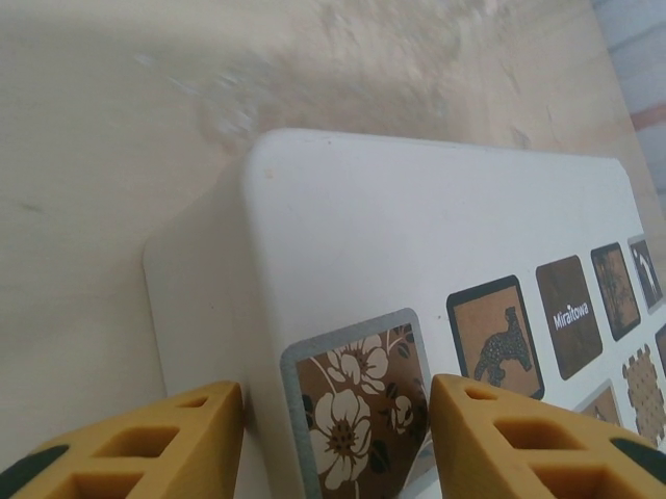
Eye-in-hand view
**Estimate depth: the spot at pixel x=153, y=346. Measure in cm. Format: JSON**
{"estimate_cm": 13.7}

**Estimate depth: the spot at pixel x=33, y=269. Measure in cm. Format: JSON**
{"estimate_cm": 12.1}

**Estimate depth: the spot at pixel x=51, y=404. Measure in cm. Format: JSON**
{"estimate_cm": 11.7}

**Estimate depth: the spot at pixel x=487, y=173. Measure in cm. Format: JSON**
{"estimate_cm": 12.7}

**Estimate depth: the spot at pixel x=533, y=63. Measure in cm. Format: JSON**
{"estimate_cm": 39.7}

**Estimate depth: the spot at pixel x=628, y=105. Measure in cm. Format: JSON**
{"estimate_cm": 63.6}

